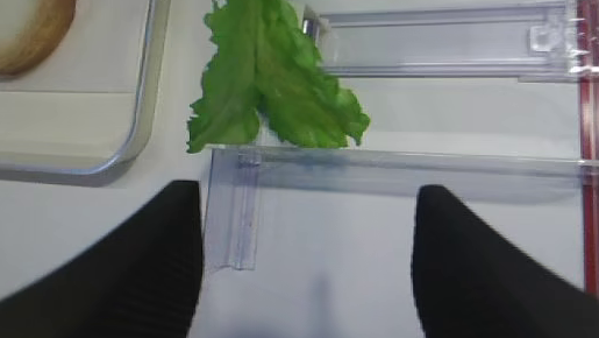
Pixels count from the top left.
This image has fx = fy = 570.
the red strip at [593, 96] horizontal side vs hand	Right.
forward gap from the fingertips along the gripper's pointing direction to the red strip at [593, 96]	5 inches.
